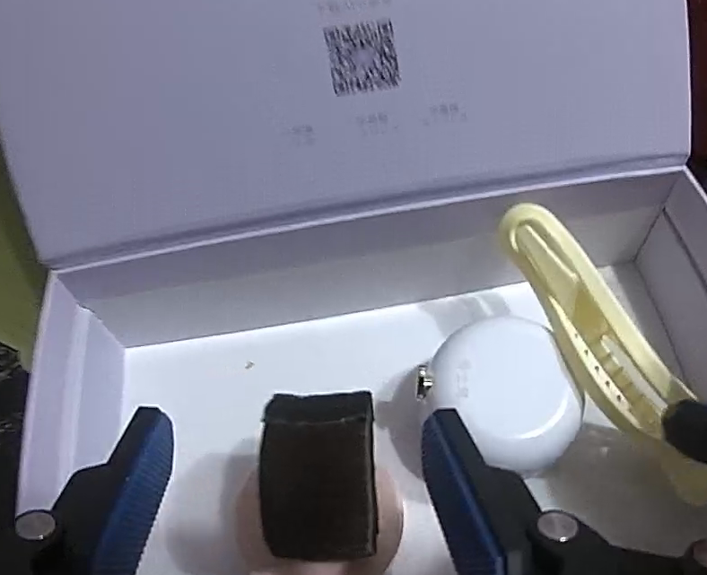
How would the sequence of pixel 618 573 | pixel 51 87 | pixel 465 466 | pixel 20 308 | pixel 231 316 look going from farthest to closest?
1. pixel 20 308
2. pixel 231 316
3. pixel 51 87
4. pixel 465 466
5. pixel 618 573

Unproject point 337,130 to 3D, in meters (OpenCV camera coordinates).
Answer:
(-0.004, -0.043, 0.149)

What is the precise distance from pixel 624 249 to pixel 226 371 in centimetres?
15.9

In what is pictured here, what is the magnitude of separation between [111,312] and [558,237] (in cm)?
14.9

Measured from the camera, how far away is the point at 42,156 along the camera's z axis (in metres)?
0.141

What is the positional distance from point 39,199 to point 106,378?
0.068m

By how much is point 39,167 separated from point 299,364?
0.111 m

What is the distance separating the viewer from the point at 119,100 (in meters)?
0.138

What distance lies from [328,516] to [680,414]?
87 mm

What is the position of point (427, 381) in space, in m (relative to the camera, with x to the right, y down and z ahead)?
(0.021, 0.027, 0.156)

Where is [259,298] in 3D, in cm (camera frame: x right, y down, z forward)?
(-3.2, 0.4, 18.5)

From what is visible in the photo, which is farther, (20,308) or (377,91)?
(20,308)

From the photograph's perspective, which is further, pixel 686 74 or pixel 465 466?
pixel 686 74

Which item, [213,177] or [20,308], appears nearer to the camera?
[213,177]

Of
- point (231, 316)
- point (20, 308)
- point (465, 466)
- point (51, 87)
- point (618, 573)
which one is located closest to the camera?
point (618, 573)

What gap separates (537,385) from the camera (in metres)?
0.148

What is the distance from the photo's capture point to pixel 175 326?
0.191 meters

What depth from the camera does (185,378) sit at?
19.5cm

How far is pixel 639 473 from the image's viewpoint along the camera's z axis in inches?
6.47

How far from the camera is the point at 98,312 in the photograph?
17.7 cm

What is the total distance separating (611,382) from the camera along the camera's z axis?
0.468ft

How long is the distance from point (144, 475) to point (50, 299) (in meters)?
0.088

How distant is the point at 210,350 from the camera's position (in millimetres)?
200
